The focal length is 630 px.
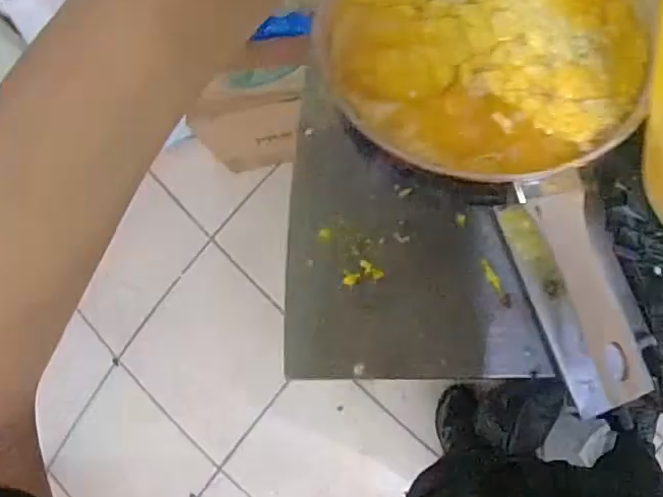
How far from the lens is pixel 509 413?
1189 millimetres

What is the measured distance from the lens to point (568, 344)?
1.923 feet

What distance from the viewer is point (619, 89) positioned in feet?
1.582

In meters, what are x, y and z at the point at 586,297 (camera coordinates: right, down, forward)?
(0.196, 0.036, 0.454)

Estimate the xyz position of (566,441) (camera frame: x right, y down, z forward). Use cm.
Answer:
(43.7, 36.5, 108.0)

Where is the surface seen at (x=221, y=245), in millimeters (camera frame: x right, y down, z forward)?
(-280, -16, 1570)

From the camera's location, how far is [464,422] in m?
1.306

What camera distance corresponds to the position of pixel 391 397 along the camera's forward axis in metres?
1.440

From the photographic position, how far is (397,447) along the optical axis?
140.1 centimetres

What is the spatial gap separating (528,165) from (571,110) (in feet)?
0.201

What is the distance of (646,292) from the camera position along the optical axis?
24.76 inches

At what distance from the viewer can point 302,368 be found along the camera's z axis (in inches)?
27.32

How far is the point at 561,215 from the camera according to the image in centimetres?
46.2
